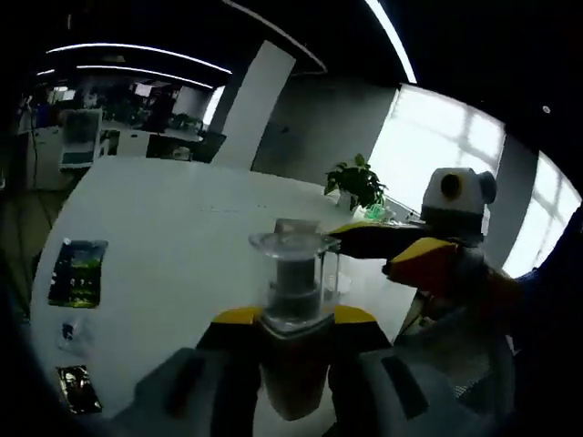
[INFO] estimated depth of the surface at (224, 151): 8.9 ft
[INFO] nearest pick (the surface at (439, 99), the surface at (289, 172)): the surface at (439, 99)
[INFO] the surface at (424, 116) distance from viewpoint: 6.4 ft
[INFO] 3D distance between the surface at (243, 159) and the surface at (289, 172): 2.8 ft
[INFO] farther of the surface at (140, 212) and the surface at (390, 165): the surface at (390, 165)
